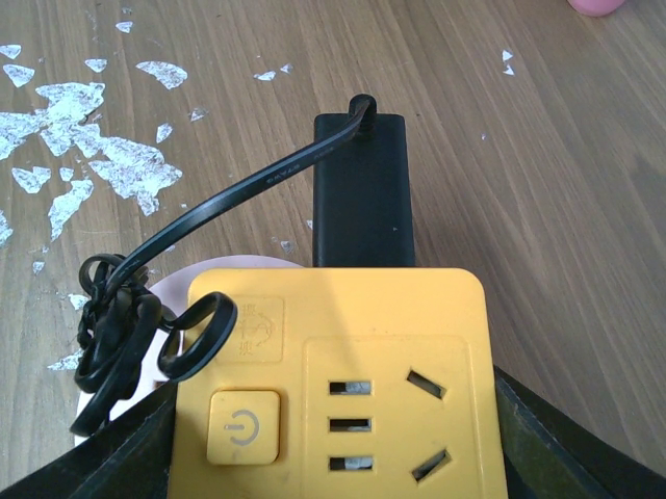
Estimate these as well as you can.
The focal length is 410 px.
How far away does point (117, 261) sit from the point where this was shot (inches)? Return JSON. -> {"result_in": 3.2}
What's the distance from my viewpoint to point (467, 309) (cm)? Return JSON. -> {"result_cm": 7.9}
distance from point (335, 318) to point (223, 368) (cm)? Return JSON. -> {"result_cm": 2.3}
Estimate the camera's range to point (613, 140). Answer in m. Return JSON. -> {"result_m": 0.194}
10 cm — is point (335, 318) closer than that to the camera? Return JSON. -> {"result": true}
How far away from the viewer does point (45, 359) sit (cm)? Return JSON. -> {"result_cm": 15.9}
